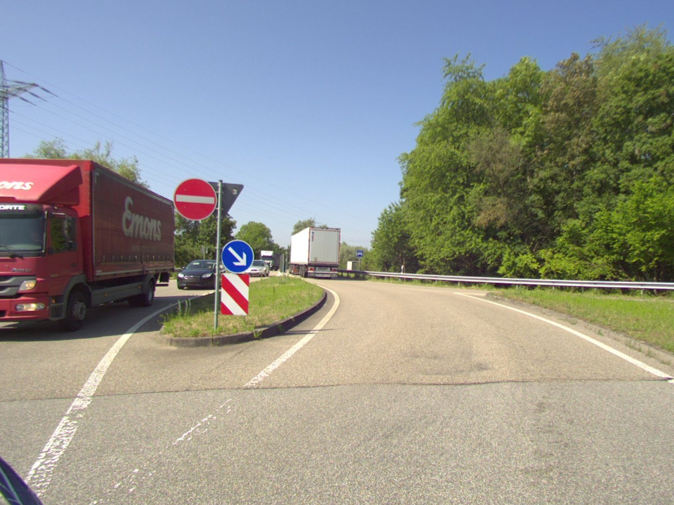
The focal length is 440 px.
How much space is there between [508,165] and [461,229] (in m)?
5.57

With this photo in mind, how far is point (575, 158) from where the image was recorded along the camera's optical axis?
104 ft

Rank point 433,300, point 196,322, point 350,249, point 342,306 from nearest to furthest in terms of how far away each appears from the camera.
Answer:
1. point 196,322
2. point 342,306
3. point 433,300
4. point 350,249

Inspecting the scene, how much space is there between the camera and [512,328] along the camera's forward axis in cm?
971

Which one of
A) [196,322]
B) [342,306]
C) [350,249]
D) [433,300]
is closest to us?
[196,322]

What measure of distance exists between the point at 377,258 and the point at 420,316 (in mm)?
35393

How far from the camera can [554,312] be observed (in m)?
11.7

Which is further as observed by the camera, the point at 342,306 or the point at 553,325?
the point at 342,306

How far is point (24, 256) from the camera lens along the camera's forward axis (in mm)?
8371

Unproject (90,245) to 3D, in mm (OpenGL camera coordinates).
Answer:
(-5476, 155, -10031)

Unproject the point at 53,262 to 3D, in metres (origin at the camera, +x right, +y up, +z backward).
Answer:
(-5.46, -0.20, -8.69)

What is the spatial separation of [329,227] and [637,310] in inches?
946

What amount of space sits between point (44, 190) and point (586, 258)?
102 feet

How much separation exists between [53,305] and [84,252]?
166 centimetres

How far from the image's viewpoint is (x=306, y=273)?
118 ft

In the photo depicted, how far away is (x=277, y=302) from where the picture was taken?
45.5 feet

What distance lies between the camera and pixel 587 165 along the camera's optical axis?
33.8 meters

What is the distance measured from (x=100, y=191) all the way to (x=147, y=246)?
146 inches

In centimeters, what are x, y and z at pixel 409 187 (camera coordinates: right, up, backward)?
(721, 620, -4342)

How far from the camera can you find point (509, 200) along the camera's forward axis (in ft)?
111

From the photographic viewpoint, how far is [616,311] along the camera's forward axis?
1189cm

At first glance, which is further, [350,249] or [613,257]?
[350,249]

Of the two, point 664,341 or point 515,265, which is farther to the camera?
point 515,265
